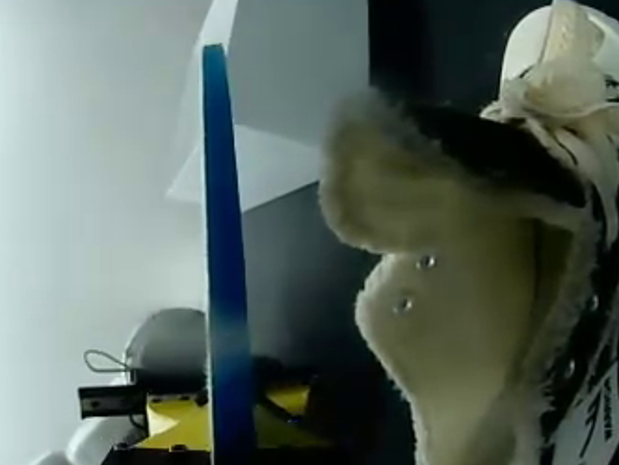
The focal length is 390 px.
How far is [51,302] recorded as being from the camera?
49.54 inches

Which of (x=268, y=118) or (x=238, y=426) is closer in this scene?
(x=238, y=426)

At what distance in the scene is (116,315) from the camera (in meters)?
1.369

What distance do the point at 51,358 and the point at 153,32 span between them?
4.669 feet

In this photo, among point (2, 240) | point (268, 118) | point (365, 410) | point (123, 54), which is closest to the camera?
point (365, 410)

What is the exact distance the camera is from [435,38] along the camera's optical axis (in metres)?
0.282

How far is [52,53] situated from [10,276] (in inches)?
37.20

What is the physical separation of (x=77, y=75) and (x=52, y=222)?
616mm

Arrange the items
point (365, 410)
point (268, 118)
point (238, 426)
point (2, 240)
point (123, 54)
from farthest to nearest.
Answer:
1. point (123, 54)
2. point (2, 240)
3. point (268, 118)
4. point (365, 410)
5. point (238, 426)

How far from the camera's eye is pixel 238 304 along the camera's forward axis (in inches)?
3.46

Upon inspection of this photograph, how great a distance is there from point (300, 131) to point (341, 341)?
186 millimetres

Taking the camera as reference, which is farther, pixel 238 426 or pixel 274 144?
pixel 274 144

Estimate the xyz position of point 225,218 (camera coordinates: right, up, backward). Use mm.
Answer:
(-20, 4, -95)

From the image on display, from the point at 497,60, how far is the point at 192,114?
20.91 inches

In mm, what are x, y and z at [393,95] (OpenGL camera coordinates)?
(77, 121, -330)

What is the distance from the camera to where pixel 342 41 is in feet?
1.179

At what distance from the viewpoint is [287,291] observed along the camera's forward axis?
46.4cm

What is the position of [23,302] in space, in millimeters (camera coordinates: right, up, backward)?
(-1095, -254, -1206)

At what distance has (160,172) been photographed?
1454 mm

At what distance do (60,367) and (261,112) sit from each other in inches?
57.96

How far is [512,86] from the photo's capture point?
10.6cm

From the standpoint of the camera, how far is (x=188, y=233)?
1496 mm

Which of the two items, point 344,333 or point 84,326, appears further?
point 84,326
